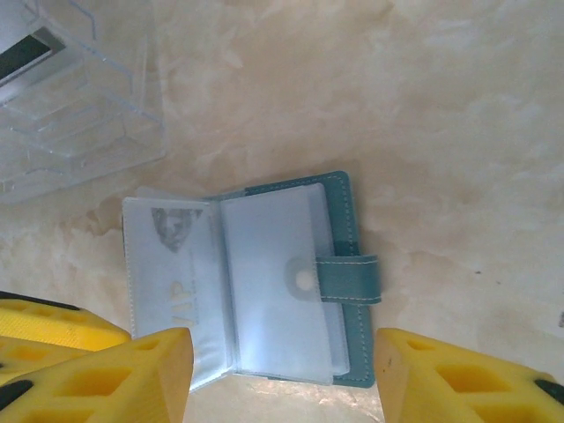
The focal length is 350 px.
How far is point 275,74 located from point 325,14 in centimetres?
3.9

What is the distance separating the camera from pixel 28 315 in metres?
0.136

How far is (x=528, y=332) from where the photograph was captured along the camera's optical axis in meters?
0.139

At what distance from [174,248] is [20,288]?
22.5 centimetres

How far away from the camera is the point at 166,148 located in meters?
0.226

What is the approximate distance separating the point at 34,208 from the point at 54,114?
8.2cm

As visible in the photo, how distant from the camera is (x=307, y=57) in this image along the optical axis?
0.182 meters

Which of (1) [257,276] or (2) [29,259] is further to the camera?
(2) [29,259]

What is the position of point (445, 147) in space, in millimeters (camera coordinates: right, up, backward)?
(72, 30, -153)

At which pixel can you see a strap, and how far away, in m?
(349, 280), 0.156 m

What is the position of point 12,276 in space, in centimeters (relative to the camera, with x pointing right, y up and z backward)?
(-24.1, -5.5, -30.7)

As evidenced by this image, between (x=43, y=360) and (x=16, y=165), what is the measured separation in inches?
10.60

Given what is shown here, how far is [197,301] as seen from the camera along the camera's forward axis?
17.7cm

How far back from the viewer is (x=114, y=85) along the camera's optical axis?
24.8 cm

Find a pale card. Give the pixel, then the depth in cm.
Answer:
(172, 251), 16.9 cm

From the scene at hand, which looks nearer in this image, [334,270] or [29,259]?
[334,270]

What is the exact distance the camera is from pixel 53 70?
20.1 cm

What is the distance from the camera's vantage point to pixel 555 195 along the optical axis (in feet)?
0.443

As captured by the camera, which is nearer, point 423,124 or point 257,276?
point 423,124
